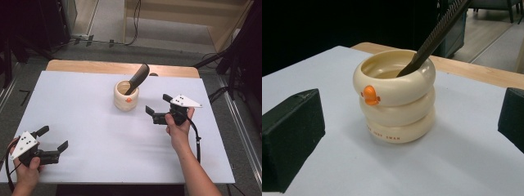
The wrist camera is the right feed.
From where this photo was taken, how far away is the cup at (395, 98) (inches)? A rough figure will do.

8 inches

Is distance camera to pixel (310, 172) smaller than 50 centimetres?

yes

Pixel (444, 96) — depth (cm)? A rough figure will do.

31 centimetres

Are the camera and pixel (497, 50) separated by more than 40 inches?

yes

